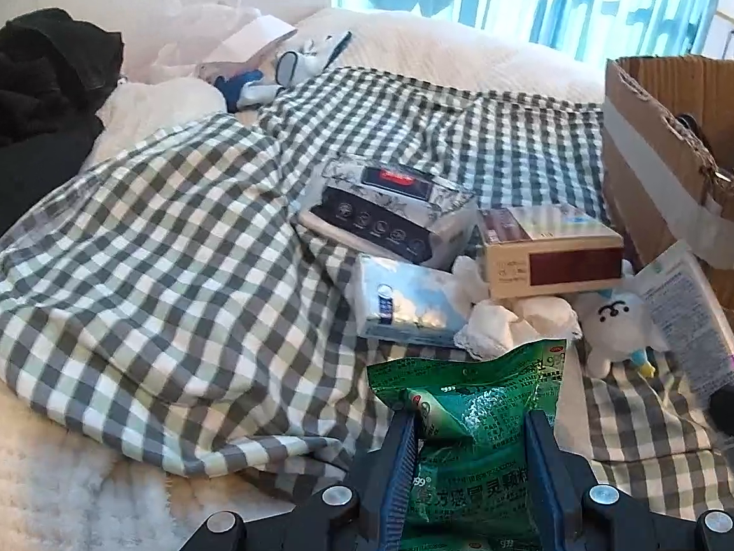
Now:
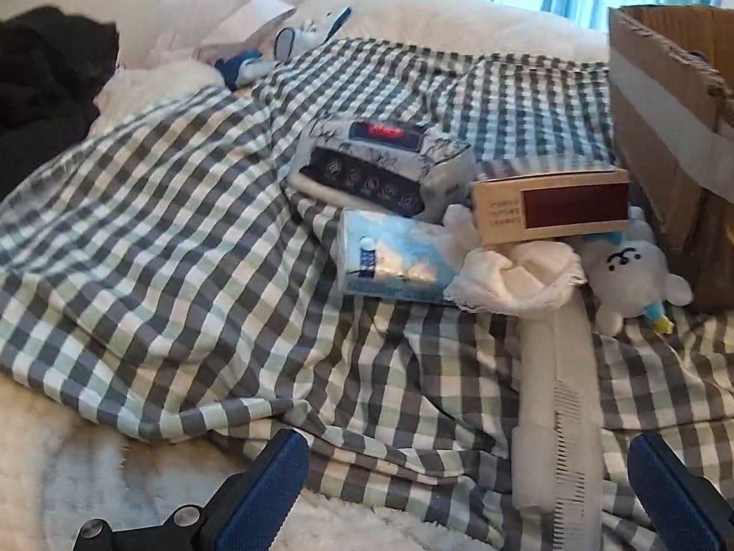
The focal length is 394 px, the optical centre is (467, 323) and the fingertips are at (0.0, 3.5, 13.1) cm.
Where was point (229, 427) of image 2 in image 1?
[268, 463]
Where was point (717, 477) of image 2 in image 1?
[690, 501]
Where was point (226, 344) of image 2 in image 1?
[259, 386]
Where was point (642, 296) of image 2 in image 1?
[628, 344]
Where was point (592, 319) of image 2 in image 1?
[584, 363]
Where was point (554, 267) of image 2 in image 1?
[556, 323]
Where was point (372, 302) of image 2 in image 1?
[386, 345]
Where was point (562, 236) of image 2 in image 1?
[562, 292]
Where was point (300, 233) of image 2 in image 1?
[312, 272]
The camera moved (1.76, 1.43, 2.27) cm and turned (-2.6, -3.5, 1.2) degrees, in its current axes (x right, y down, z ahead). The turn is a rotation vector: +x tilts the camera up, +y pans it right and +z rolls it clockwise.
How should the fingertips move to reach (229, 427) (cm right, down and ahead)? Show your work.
In image 1: (268, 463)
Lens distortion: too large to triangulate
Estimated depth ≈ 13.1 cm
Right of the camera ≈ -9.4 cm
Down from the camera ≈ 4.1 cm
Offset = (right, down, depth) - fingertips = (-9.4, 4.1, 13.1) - (0.0, 3.5, 13.1) = (-9.4, 0.6, 0.0) cm
Between the fingers? no
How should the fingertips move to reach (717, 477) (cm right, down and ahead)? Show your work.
In image 1: (690, 501)
Lens distortion: too large to triangulate
Estimated depth ≈ 15.4 cm
Right of the camera ≈ 12.3 cm
Down from the camera ≈ 7.6 cm
Offset = (right, down, depth) - fingertips = (12.3, 7.6, 15.4) - (0.0, 3.5, 13.1) = (12.3, 4.1, 2.3) cm
Between the fingers? no
